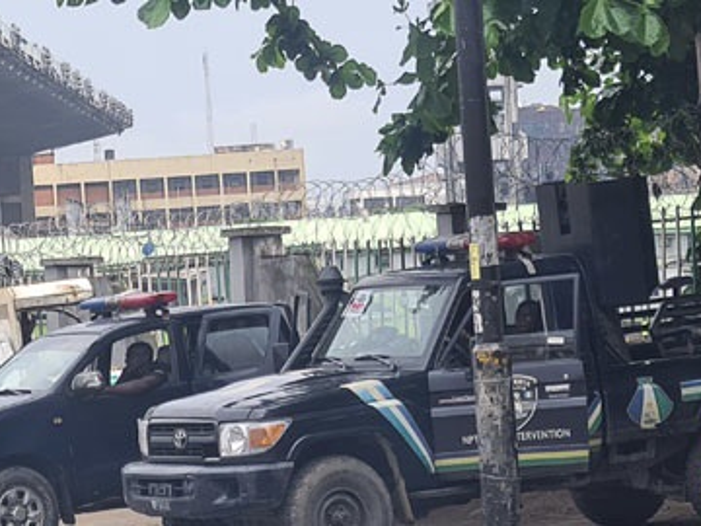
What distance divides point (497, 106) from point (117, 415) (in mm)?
4436

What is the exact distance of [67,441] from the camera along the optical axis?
15.0 meters

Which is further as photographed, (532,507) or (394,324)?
(532,507)

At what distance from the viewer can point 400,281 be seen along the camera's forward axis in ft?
44.1

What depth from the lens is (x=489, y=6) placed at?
1180cm

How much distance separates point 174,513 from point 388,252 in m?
8.02

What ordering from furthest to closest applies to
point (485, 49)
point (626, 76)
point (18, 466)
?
point (626, 76) → point (18, 466) → point (485, 49)

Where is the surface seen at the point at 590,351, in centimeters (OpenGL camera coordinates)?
(162, -60, -1286)

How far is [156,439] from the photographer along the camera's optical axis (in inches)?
511

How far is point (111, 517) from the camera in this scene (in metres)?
17.8

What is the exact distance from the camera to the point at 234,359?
52.3 ft

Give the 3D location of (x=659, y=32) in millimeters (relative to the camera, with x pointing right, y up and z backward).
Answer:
(1723, 1289, -10654)

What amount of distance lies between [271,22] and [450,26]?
1.71 m

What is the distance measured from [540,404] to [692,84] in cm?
682

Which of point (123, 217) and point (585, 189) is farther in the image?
point (123, 217)

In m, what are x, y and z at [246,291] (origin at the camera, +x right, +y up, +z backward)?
(-1.11, -0.30, -20.13)

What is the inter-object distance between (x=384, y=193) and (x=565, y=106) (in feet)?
7.40

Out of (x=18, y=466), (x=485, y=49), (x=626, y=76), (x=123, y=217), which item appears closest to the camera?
(x=485, y=49)

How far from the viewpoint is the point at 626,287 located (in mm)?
13844

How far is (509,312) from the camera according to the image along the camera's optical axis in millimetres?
13190

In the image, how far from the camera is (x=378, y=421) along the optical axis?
12.4m

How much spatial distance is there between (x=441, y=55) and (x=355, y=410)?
2622mm

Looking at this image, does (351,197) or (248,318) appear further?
(351,197)
